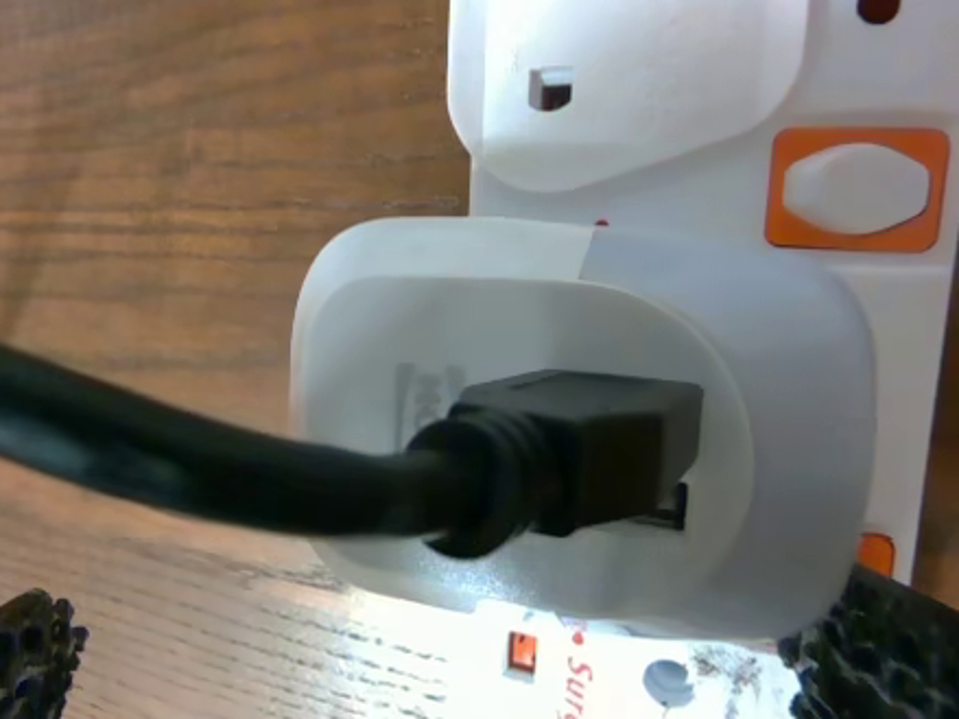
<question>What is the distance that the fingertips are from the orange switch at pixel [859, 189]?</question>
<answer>84mm.</answer>
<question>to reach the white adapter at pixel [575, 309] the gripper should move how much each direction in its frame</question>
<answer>19mm right, 47mm up, 3mm back.</answer>
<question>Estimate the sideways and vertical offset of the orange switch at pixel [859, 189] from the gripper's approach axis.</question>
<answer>60mm right, 55mm up.</answer>
